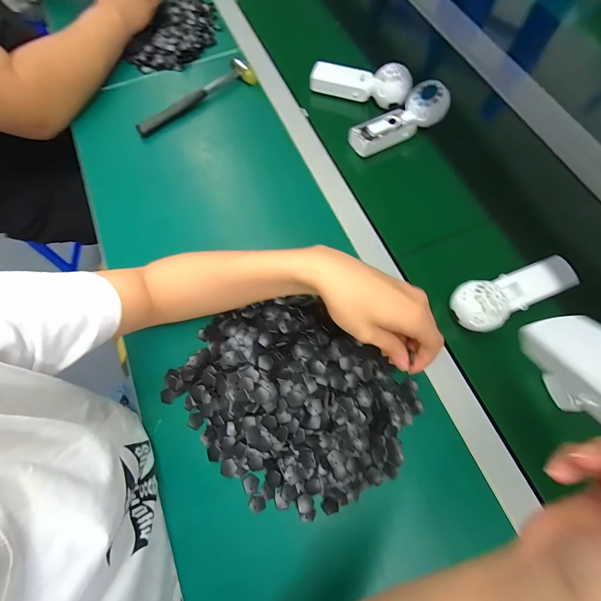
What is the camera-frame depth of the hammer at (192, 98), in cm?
53.8
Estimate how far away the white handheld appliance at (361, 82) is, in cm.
52.4
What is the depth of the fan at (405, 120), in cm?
49.6
